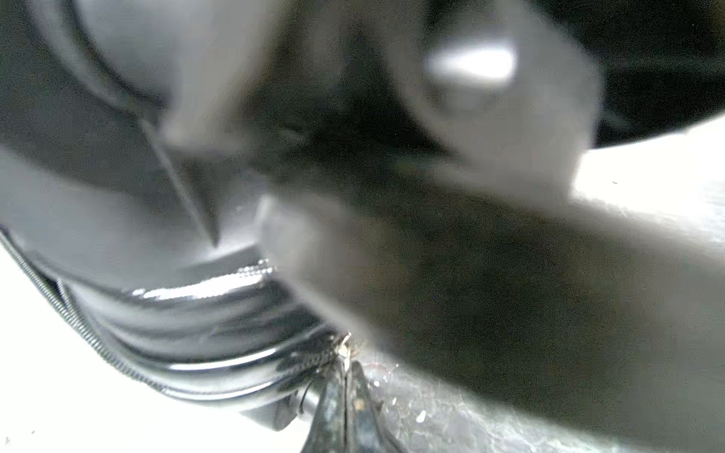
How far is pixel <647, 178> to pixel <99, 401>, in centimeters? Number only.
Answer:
58.3
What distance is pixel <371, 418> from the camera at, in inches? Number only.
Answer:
2.6
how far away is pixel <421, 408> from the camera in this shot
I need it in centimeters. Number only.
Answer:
15.9
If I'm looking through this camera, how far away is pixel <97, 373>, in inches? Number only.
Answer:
7.1
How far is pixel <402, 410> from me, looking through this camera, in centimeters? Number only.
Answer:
15.9
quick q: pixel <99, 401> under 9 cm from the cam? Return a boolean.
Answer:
false
